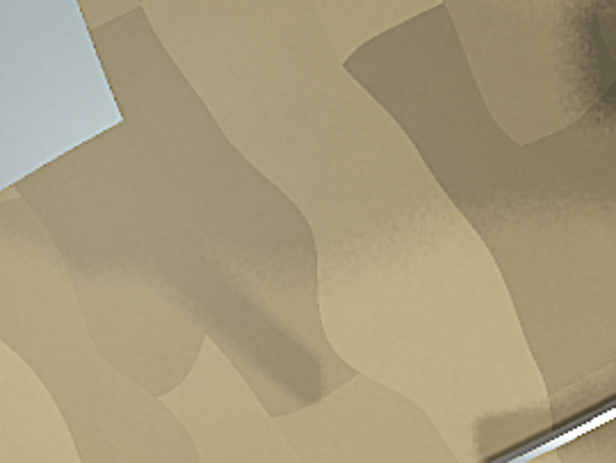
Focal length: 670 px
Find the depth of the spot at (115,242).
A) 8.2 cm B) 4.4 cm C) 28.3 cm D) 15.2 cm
D) 15.2 cm
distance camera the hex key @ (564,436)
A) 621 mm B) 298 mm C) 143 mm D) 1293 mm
C) 143 mm
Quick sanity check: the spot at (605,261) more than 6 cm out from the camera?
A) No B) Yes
B) Yes
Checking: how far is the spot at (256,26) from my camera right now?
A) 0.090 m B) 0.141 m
B) 0.141 m
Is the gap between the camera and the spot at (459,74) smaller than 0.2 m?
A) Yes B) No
A) Yes
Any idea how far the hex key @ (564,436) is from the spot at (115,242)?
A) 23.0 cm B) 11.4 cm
B) 11.4 cm
